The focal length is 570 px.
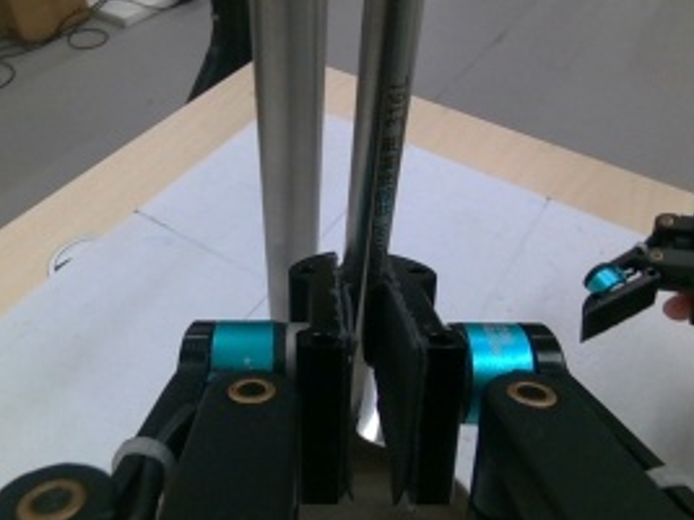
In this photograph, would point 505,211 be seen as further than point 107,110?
No

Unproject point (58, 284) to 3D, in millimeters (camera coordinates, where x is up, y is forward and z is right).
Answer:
(-17, 364, -194)

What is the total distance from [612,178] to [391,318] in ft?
1.58

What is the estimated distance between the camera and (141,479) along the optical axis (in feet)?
0.19

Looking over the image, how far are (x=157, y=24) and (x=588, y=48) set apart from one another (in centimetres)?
153.4

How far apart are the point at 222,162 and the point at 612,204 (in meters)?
0.33

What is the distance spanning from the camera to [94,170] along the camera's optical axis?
0.48m

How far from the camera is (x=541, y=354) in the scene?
0.273ft

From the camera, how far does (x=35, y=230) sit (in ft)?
1.37

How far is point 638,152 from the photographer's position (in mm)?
1646

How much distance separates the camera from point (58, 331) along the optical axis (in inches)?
13.31

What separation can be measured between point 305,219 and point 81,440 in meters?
0.21

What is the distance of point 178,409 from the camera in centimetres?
7.2

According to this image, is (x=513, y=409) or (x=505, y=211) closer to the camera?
(x=513, y=409)

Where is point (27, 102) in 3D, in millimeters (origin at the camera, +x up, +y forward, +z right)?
(476, 1638, -966)

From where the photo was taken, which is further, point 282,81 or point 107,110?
point 107,110

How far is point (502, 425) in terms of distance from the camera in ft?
0.22
